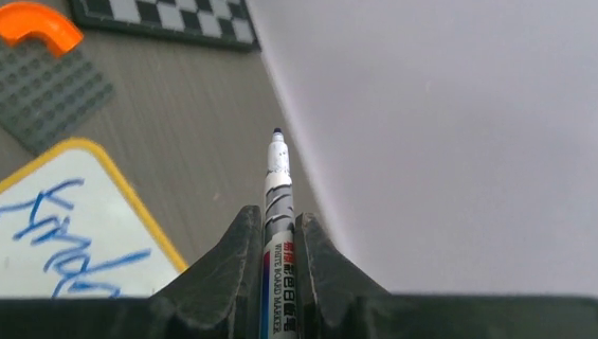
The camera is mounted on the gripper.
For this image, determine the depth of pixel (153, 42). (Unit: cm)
about 60.4 cm
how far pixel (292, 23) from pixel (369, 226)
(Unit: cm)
about 35.8 cm
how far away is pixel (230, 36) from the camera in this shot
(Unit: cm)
about 69.6 cm
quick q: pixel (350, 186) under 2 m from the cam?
yes
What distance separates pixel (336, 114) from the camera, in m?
about 0.744 m
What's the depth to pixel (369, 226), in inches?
about 29.2 in
